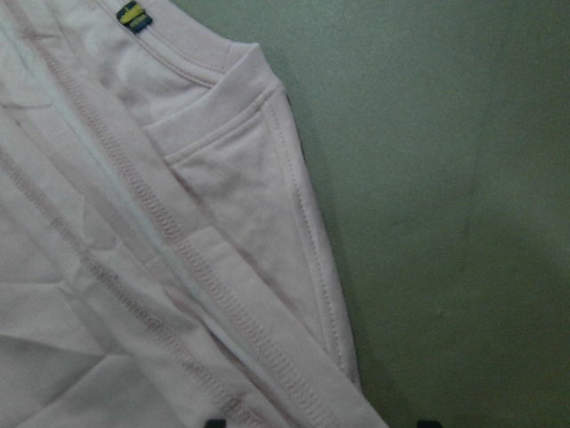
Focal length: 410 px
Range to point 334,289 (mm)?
162mm

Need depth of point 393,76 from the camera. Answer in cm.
16.9cm

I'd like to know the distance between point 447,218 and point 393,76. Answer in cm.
6.2cm

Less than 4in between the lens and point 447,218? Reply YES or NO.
NO

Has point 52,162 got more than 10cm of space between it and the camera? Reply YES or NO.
YES

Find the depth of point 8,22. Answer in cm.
21.0cm

